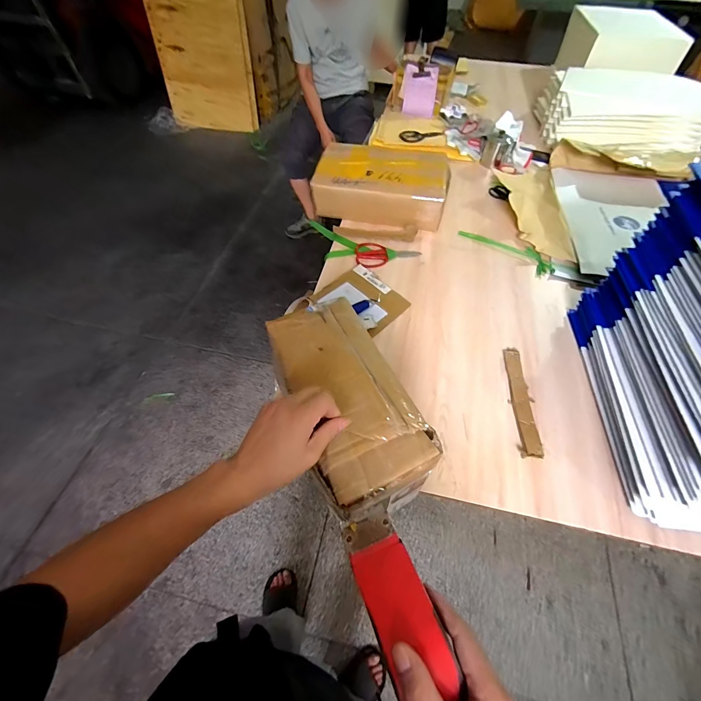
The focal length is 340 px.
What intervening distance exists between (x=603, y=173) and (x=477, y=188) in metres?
0.447

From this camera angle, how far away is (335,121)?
1.725 metres

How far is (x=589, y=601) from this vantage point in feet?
3.860

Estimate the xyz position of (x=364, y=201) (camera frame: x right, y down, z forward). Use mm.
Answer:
(41, -434, 976)

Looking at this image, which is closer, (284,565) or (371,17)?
(284,565)

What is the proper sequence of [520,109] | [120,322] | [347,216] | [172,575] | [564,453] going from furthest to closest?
1. [120,322]
2. [520,109]
3. [172,575]
4. [347,216]
5. [564,453]

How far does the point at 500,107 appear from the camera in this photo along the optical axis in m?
1.463

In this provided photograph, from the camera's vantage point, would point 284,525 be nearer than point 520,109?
Yes

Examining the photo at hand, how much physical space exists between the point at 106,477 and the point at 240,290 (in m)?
1.174

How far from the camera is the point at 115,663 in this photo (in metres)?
1.007

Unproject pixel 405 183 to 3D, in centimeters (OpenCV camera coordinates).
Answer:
(15.8, -47.6, 95.6)

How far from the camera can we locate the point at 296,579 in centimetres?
116.7

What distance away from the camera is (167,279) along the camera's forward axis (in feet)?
6.220

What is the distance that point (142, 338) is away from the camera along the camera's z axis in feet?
5.510

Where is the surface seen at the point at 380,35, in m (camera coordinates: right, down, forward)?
(0.147, -1.550, 1.652)

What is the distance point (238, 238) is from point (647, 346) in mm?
2085

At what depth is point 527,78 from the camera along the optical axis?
1.632 metres

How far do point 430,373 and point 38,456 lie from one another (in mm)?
1565

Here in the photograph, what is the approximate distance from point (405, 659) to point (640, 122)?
5.479 feet

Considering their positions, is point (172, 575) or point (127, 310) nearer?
point (172, 575)

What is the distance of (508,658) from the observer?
1.081 metres

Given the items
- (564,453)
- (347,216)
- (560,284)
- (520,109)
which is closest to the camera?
(564,453)

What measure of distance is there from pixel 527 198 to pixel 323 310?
90.1cm
